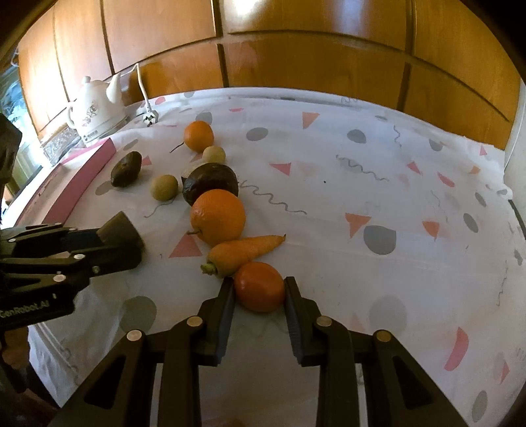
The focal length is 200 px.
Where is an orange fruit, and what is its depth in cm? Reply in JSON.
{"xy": [218, 217], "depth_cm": 12.4}
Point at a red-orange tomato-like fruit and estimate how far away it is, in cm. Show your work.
Location: (258, 283)
Endpoints: (234, 286), (284, 286)
Size in pixels = 284 − 234 = 50 px
True size ≈ 2.8 cm
Depth = focal length × true size / size in pixels = 200 × 2.8 / 50 = 11.2 cm
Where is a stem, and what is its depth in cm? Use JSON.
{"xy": [209, 269], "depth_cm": 11.6}
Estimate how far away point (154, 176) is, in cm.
20.9
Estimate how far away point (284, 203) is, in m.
0.17
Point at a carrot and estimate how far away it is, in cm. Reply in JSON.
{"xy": [225, 258], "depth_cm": 11.8}
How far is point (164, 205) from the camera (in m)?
0.18
